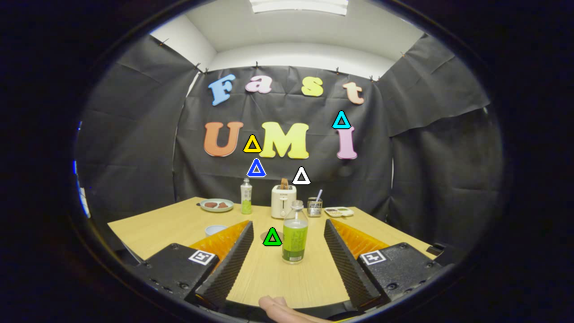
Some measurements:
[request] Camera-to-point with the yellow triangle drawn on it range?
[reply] 99.7 cm
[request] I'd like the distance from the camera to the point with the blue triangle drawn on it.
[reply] 97.6 cm
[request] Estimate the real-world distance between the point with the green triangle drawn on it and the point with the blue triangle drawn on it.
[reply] 60.6 cm
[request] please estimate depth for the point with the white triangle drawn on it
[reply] 98.8 cm
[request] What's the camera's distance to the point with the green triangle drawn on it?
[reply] 47.0 cm
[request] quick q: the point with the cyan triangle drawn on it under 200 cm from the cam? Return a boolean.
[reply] true
